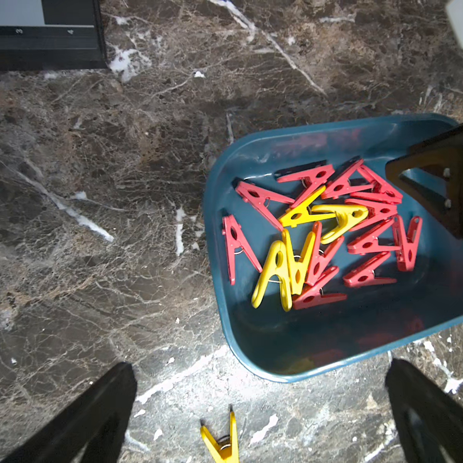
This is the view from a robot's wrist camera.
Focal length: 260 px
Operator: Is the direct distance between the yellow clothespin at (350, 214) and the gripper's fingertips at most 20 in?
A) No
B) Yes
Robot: B
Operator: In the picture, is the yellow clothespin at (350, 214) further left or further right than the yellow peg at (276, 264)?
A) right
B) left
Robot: A
